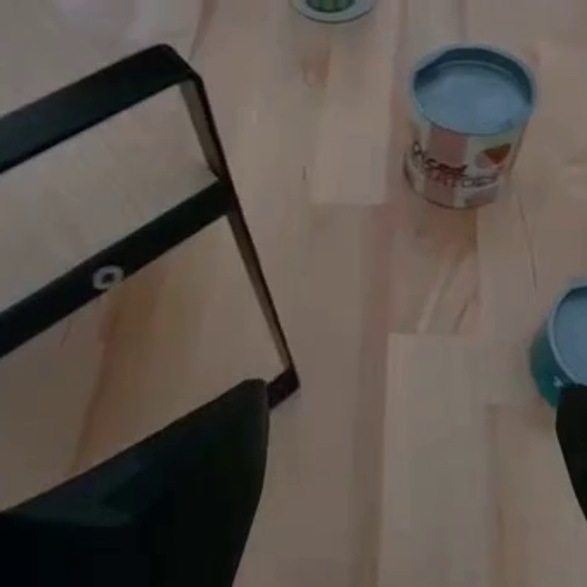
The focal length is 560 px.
Gripper vs the can at (471, 85) in the camera picture: move up or move down to point straight at it? Answer: up
Am I to the right of the can at (471, 85), meaning I should slide left? Answer: No.
